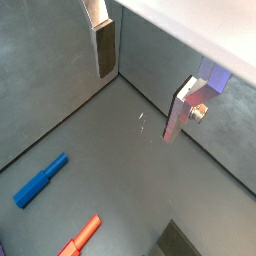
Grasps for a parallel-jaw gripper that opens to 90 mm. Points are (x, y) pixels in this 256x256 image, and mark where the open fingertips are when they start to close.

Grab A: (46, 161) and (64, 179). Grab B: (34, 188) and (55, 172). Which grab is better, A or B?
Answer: A

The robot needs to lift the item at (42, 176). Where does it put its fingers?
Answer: [[41, 168], [46, 196]]

